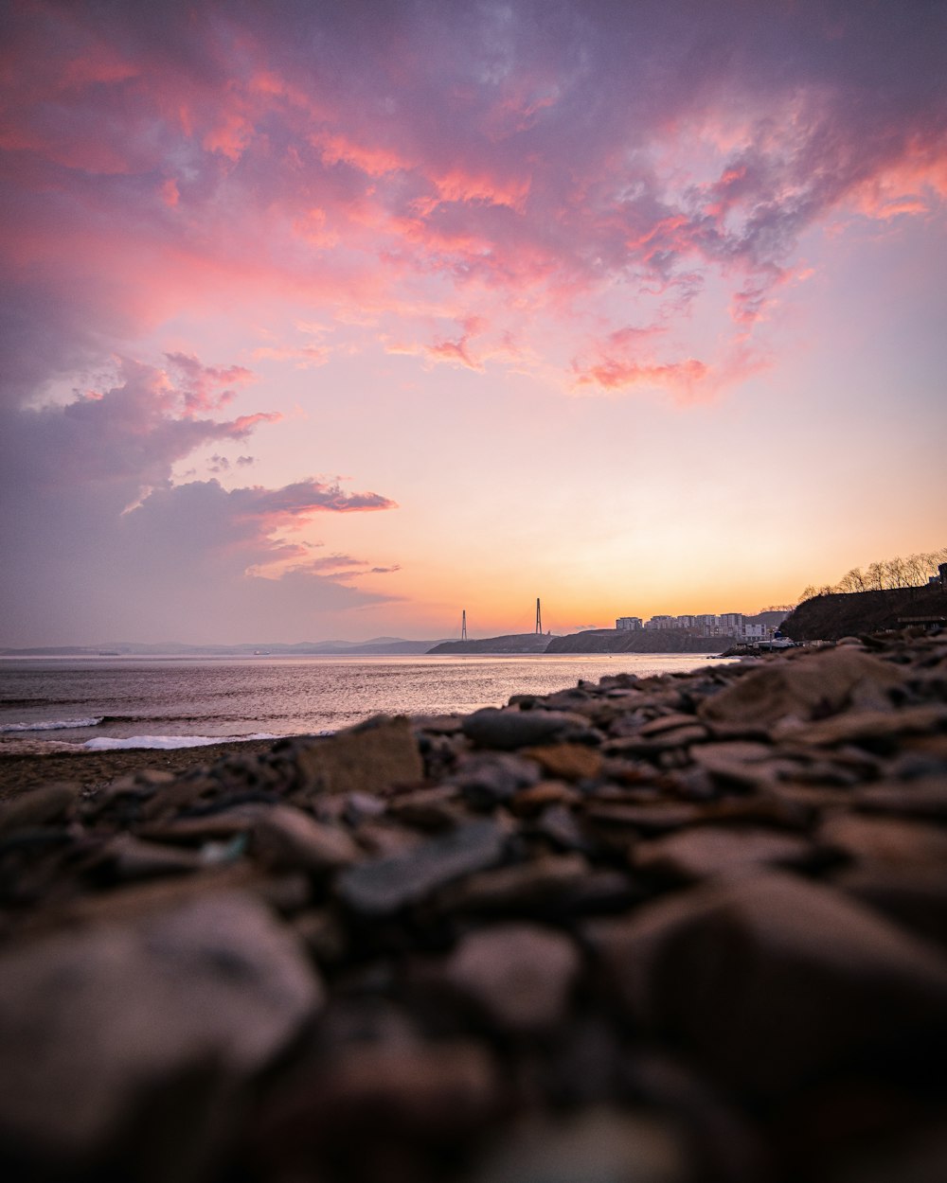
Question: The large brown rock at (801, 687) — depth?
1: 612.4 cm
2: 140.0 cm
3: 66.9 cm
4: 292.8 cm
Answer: 3

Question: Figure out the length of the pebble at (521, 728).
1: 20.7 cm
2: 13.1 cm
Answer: 2

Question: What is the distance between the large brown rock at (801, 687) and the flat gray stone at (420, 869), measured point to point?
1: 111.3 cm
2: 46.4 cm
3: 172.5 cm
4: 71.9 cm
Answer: 2

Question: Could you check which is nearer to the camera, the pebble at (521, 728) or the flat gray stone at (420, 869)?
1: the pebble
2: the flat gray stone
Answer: 2

